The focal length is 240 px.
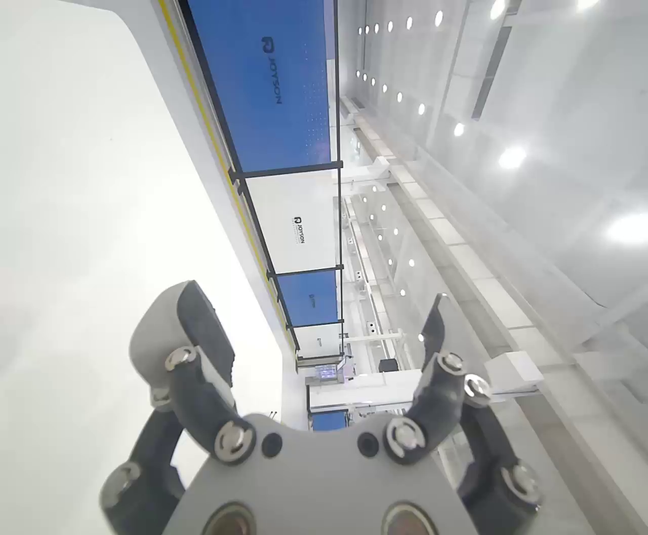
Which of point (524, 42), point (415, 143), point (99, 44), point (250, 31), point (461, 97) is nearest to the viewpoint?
point (99, 44)

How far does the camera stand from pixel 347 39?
17.722 ft

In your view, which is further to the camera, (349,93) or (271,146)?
(349,93)

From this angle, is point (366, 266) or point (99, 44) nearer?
point (99, 44)

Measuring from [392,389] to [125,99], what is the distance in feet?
12.939

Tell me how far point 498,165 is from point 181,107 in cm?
324.6

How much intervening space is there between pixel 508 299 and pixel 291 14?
11.035 feet

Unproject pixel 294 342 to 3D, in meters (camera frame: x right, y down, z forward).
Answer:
(-0.289, 0.863, 3.203)

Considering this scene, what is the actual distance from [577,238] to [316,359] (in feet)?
10.554

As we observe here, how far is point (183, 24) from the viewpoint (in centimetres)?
146.1

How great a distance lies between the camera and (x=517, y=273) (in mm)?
2706

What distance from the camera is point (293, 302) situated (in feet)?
8.685

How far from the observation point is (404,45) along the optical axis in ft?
13.428

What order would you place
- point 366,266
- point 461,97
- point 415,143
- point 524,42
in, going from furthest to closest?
1. point 366,266
2. point 415,143
3. point 461,97
4. point 524,42

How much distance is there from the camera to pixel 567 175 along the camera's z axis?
78.15 inches

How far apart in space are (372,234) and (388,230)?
0.659 m

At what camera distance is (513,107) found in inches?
94.05

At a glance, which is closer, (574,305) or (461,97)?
(574,305)

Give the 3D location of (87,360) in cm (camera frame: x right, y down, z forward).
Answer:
(-20.2, 7.2, 20.0)

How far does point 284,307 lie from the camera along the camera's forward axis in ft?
8.864

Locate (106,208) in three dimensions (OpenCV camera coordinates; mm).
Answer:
(-210, -70, 231)

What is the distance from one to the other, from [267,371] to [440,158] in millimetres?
4207

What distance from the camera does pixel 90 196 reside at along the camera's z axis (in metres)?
0.212
